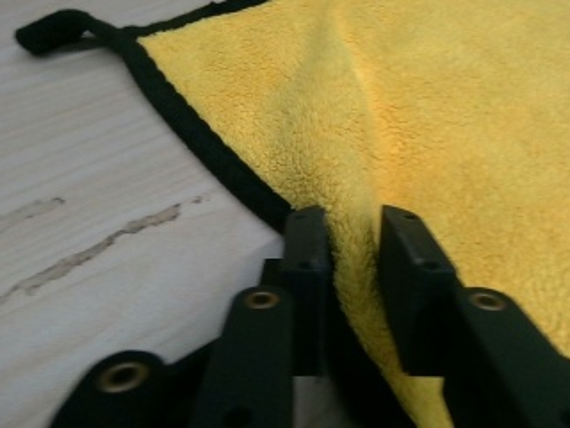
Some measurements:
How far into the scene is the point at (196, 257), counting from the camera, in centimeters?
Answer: 12.0 cm
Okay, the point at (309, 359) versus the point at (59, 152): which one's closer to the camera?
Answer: the point at (309, 359)
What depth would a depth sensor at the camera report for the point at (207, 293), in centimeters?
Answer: 11.4 cm
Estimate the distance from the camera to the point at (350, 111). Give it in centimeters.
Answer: 13.4 cm
